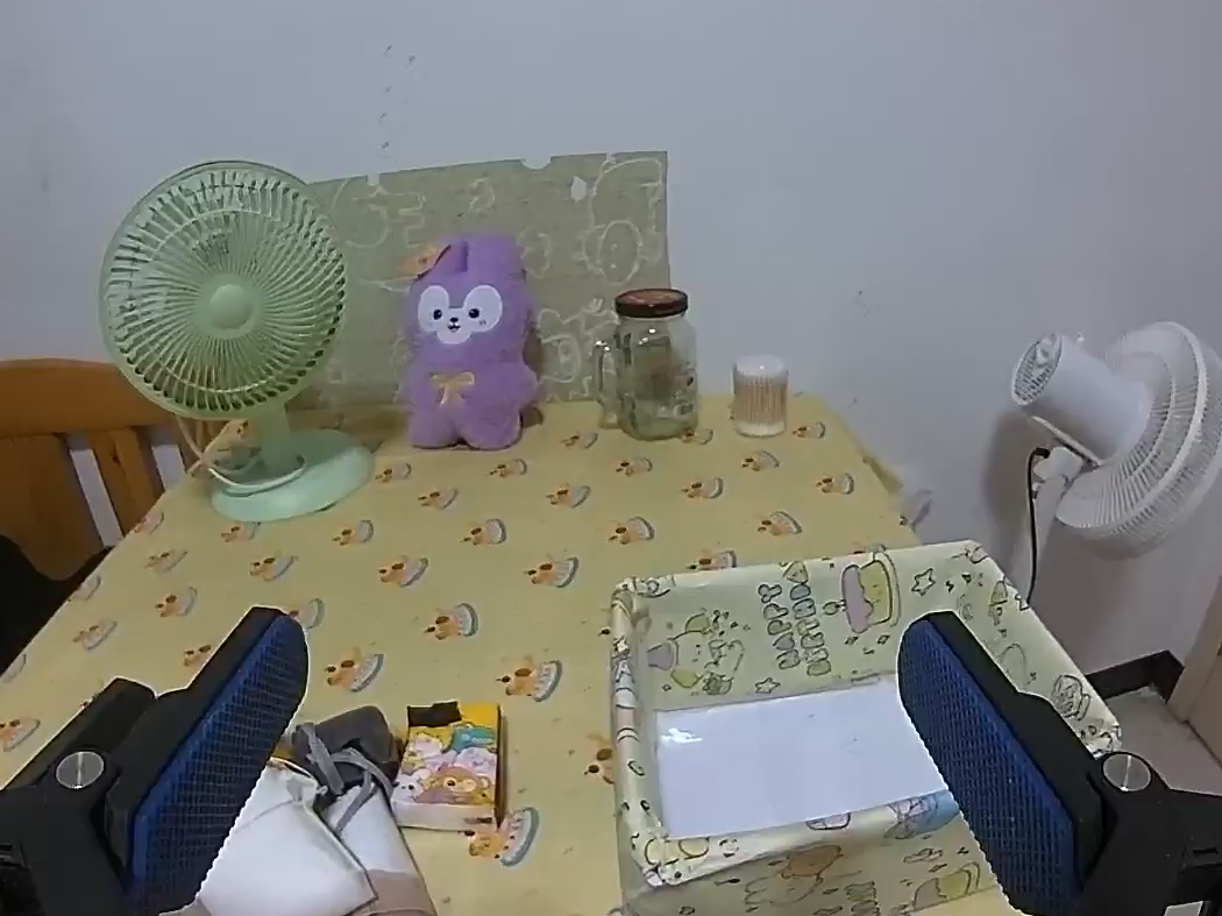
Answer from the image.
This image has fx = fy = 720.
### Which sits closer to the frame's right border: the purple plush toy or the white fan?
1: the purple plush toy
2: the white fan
2: the white fan

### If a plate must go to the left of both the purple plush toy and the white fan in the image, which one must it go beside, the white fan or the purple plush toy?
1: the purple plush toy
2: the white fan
1: the purple plush toy

